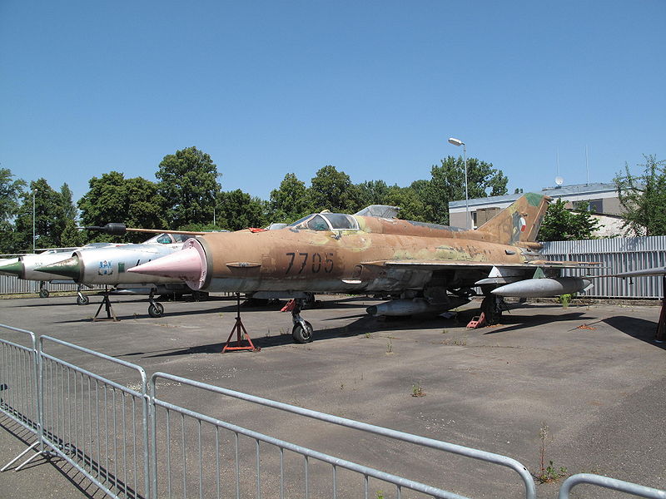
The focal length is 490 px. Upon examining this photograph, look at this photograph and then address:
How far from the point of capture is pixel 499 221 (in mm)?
17625

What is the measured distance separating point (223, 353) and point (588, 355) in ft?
23.1

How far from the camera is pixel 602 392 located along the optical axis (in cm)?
655

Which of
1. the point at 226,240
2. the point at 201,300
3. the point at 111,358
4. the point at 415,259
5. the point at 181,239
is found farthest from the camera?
the point at 201,300

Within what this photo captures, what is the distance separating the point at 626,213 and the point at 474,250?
1659 cm

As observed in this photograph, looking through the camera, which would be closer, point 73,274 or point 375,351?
point 375,351

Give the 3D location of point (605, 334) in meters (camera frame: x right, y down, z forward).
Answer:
(6.45, 2.02, 11.60)

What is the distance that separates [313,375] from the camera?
25.8ft

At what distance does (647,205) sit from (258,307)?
65.5ft

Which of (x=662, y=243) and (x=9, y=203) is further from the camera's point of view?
(x=9, y=203)

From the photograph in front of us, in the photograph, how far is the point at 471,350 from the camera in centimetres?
990

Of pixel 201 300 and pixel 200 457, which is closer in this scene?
pixel 200 457

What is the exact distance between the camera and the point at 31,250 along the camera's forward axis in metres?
56.5

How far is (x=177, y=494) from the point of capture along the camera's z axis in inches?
157

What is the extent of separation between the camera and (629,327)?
12758 millimetres

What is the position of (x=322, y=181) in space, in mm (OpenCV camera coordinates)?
(-1242, -8095, 58500)

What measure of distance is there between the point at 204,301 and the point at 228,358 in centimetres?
1606

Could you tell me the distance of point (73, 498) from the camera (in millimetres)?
4070

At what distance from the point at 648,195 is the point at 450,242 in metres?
16.4

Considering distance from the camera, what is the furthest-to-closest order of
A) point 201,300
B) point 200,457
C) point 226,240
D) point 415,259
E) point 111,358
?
point 201,300
point 415,259
point 226,240
point 111,358
point 200,457

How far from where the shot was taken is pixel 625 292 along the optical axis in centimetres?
1970

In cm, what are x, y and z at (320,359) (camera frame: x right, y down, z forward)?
(-23, 206, 917)

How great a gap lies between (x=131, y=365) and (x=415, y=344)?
7.72 meters
